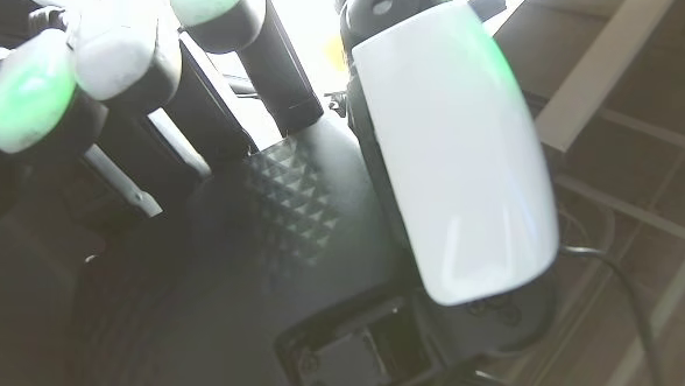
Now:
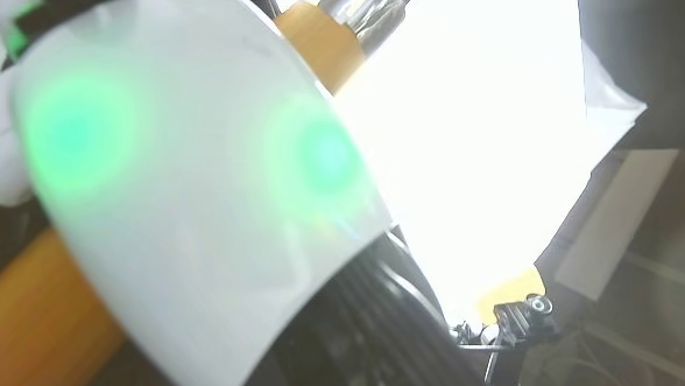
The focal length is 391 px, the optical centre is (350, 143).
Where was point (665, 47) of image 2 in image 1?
out of view
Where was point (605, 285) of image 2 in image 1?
[576, 139]
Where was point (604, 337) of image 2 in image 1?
[570, 186]
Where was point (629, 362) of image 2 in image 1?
[589, 205]
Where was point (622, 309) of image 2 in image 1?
[590, 161]
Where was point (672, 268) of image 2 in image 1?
[642, 120]
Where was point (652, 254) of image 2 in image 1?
[625, 108]
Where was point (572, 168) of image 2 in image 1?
out of view
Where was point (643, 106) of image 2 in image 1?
out of view
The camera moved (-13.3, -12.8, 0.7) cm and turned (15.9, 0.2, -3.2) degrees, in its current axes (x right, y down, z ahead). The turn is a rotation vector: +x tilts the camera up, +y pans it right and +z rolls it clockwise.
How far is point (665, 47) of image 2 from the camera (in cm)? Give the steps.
In image 1: out of view, so can't triangulate
Depth ≈ 64.0 cm
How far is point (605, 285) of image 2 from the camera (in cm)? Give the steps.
In image 1: (576, 139)
Lens distortion: too large to triangulate
Depth ≈ 189.8 cm
